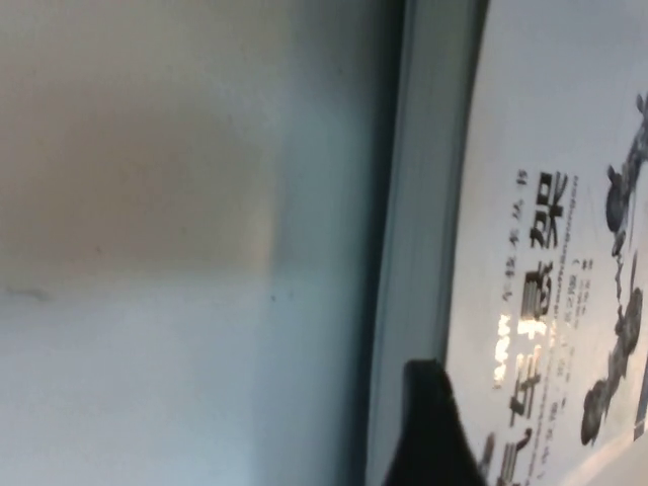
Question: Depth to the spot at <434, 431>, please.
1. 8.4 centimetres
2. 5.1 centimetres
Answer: 1

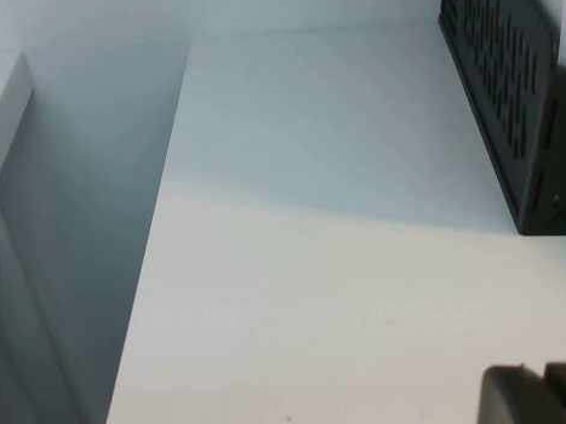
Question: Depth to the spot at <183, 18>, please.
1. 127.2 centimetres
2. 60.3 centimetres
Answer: 2

